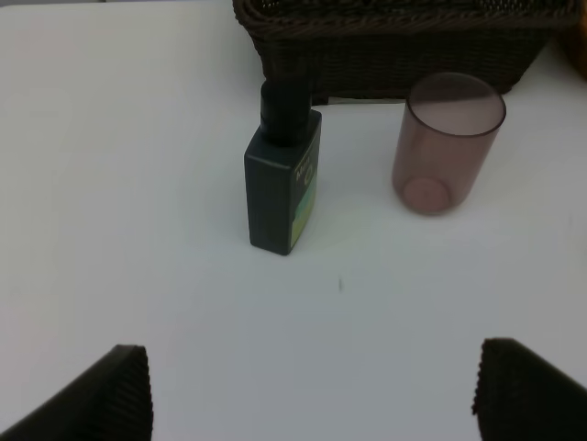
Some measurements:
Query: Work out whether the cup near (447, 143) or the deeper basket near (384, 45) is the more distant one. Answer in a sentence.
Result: Depth comparison of the cup near (447, 143) and the deeper basket near (384, 45): the farther is the deeper basket.
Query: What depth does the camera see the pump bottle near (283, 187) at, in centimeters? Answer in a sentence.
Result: The pump bottle near (283, 187) appears at a camera distance of 35.4 centimeters.
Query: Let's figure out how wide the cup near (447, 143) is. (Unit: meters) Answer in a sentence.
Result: A gripper closing on the cup near (447, 143) needs an opening of about 0.064 meters.
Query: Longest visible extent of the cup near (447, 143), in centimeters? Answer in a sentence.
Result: The true length of the cup near (447, 143), not its pixel size, is 11.0 centimeters.
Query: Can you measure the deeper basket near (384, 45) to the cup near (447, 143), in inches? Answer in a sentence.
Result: The vector from the deeper basket near (384, 45) to the cup near (447, 143) has a length of 5.2 inches.
